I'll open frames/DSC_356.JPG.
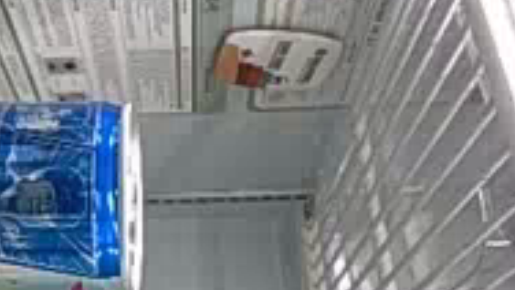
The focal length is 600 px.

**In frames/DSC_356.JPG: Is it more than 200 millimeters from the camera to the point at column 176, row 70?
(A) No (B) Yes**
B

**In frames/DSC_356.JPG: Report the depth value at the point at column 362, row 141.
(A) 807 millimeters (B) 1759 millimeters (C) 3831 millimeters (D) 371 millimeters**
D

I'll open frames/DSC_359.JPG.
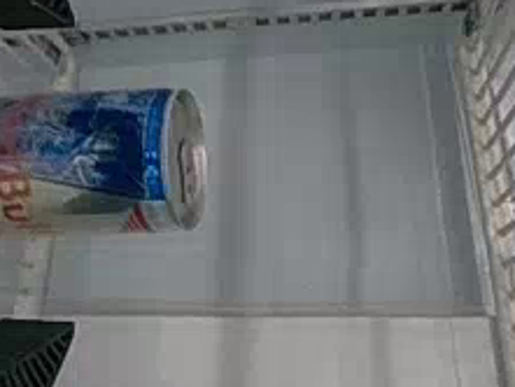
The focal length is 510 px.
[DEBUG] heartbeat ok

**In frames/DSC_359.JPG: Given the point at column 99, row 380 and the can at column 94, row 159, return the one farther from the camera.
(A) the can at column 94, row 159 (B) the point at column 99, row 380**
B

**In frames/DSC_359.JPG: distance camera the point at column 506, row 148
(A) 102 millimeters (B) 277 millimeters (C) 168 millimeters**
B

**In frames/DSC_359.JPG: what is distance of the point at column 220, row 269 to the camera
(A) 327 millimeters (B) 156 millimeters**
A

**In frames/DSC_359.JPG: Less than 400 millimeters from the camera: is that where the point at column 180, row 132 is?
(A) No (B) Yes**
B

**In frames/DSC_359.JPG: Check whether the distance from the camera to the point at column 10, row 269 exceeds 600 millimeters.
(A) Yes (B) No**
B

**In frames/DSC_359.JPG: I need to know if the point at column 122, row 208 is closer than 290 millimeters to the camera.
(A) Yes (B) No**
A

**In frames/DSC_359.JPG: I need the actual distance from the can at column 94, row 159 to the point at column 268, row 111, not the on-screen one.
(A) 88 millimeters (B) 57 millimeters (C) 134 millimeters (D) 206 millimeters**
D

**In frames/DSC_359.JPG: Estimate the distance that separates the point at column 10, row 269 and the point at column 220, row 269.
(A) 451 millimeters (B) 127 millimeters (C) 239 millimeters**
B

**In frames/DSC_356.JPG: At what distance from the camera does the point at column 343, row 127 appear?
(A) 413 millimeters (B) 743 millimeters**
A

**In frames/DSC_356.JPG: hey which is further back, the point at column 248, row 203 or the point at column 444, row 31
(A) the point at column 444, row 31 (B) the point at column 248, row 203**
B

